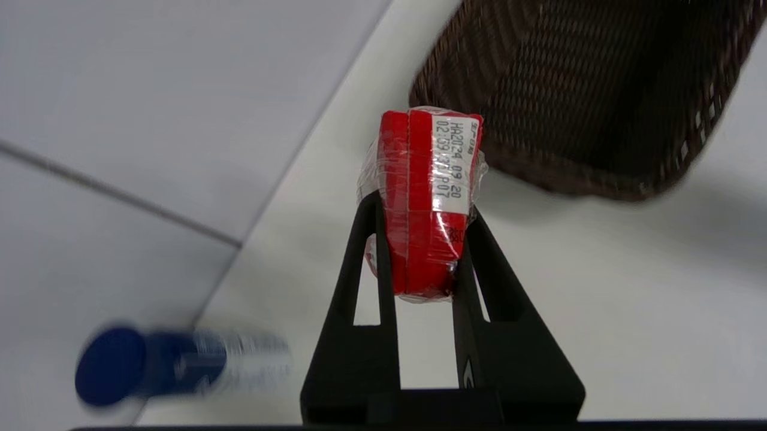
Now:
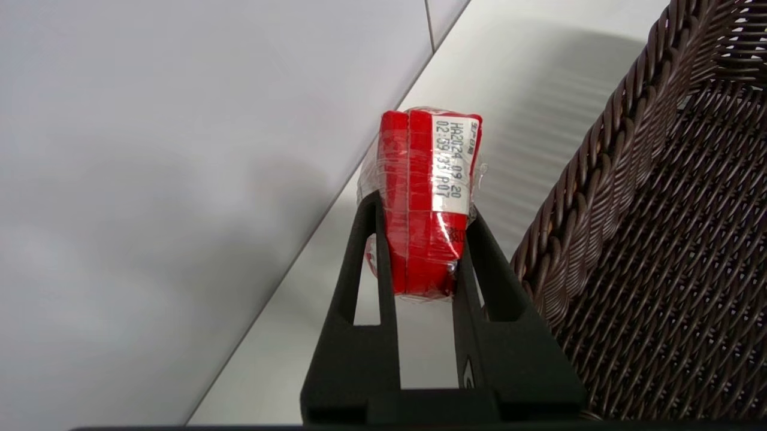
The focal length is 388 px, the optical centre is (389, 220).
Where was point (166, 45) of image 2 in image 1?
out of view
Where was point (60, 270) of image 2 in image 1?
[209, 98]
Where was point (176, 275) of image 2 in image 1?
[258, 116]
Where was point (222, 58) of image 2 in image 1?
out of view
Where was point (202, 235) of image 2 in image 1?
[271, 93]
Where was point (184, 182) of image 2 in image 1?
[262, 57]
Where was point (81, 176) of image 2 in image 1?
[219, 46]
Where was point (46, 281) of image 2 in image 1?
[204, 102]
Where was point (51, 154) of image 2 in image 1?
[208, 32]
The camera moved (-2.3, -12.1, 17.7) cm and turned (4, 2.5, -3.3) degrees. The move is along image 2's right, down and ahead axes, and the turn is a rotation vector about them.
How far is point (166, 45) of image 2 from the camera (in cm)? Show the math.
Match in image 1: out of view, so can't triangulate
Depth: about 17.2 cm
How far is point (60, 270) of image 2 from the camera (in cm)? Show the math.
Match in image 1: (209, 98)
Lens distortion: small
With the camera's turn undone = (209, 98) rotated by (-4, -2.5, 3.3) degrees = (199, 114)
Parallax in y = 114 - 270 = -156 px
Pixels from centre = 114 - 220 = -106 px
Depth = (focal length * move down - pixels from centre * move ahead) / parallax = (388 * (-12.1) - (-106) * 17.7) / (-156) = (-4694.8 - (-1876.2)) / (-156) = -2818.6 / (-156) = 18.1 cm
